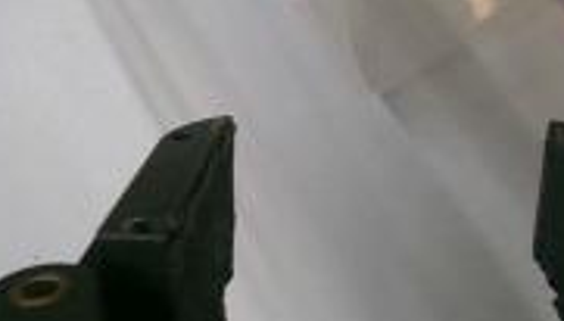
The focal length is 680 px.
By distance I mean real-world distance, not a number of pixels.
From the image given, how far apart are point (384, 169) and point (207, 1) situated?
0.269 ft

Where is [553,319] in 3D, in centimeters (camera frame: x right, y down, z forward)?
(7.5, 4.4, 18.6)

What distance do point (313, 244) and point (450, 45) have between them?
7.2 centimetres

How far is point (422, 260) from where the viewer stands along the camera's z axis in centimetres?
19.4

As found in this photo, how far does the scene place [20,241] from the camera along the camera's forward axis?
0.209 m

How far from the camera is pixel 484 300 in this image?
0.622 ft

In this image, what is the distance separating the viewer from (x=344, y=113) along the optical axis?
209mm

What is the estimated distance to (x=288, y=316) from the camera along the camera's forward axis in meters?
0.194

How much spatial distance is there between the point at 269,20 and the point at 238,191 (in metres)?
0.058

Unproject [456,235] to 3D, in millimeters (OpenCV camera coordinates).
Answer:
(51, 21, 195)

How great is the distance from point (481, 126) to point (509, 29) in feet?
0.113

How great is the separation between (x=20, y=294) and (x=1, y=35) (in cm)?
18.3

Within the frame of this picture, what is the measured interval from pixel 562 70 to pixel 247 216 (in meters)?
0.107

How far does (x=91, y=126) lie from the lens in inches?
8.56

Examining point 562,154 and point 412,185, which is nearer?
point 562,154

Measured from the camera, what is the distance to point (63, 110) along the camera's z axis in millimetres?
220

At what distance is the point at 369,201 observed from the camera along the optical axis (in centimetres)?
20.1

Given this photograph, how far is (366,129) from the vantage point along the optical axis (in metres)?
0.207

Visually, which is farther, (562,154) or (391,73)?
(391,73)

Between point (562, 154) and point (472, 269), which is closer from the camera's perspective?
point (562, 154)

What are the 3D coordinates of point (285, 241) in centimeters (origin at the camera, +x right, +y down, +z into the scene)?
(0.1, 2.3, 20.0)
